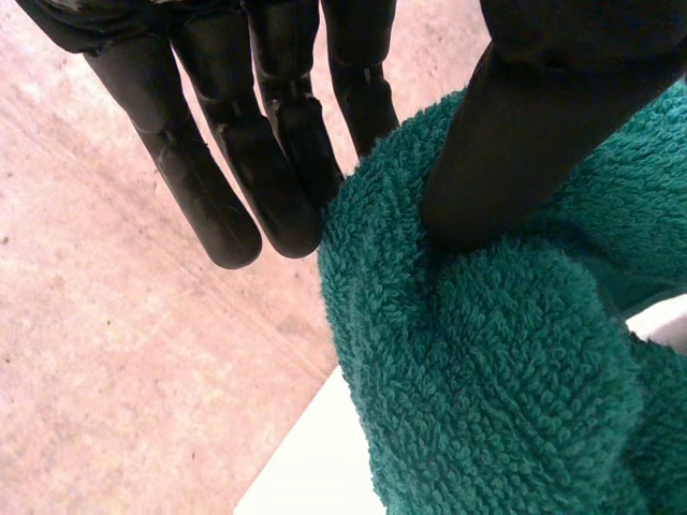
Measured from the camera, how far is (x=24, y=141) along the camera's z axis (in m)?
0.59

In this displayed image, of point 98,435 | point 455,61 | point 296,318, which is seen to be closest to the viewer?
point 98,435

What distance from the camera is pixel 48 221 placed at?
58.5 centimetres

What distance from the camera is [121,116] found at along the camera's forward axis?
2.105 ft

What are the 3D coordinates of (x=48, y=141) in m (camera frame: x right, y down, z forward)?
(-0.424, -0.172, 0.598)

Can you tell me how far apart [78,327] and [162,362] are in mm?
122

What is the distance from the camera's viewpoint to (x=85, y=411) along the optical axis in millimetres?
571

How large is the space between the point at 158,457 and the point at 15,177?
0.44m

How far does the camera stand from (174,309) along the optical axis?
2.075 feet

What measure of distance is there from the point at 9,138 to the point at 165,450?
490 millimetres

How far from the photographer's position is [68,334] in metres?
0.57

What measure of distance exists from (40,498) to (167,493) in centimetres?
15.3

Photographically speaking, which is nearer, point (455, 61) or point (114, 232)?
point (114, 232)

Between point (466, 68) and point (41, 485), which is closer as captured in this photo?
point (41, 485)

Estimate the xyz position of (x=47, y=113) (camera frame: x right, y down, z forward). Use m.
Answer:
(-0.428, -0.214, 0.603)

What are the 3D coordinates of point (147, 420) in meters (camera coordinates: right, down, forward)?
(-0.282, 0.228, 0.598)

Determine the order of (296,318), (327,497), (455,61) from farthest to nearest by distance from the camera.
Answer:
(455,61) → (296,318) → (327,497)

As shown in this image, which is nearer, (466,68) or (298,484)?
(298,484)

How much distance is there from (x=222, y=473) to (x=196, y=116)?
56.3 centimetres

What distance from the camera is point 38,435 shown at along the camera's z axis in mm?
547

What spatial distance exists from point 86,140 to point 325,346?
48.6 cm

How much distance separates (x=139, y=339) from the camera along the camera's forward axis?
60.8 cm

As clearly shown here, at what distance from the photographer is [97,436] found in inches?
22.51
